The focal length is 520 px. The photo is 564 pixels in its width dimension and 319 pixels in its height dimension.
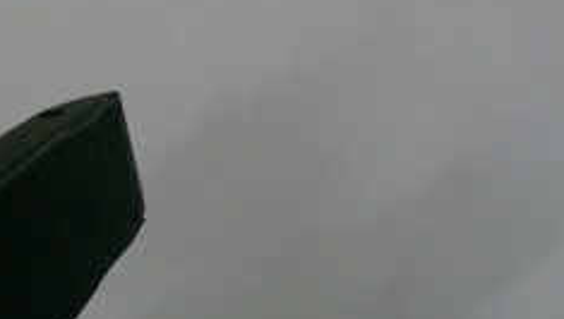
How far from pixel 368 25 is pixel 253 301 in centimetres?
12.3

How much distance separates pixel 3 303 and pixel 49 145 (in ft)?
0.068

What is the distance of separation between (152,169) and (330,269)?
7.6cm

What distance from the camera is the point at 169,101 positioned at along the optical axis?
21.4cm

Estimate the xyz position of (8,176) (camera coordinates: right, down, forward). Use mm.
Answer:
(-32, 2, 69)

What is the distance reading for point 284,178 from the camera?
190 mm

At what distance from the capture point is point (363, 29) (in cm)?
21.9

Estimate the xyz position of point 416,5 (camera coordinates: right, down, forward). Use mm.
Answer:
(59, -68, 223)

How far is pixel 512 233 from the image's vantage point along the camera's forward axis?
0.167 m

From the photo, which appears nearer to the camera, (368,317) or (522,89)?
(368,317)

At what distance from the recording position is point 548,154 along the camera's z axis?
0.179 metres

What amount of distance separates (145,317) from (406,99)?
0.394ft

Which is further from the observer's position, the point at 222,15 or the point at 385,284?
the point at 222,15

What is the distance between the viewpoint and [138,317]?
173mm

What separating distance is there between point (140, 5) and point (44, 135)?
0.586ft

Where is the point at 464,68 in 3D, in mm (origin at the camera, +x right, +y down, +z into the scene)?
(74, -37, 203)

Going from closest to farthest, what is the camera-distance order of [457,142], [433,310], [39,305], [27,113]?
[39,305], [433,310], [457,142], [27,113]

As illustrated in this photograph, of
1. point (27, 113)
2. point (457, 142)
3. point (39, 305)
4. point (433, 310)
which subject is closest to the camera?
point (39, 305)

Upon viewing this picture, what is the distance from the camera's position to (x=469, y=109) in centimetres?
19.3

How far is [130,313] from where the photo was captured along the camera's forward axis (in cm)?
17.4

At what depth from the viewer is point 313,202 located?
18.4cm

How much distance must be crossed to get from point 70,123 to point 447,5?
18.4cm

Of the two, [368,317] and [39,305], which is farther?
[368,317]
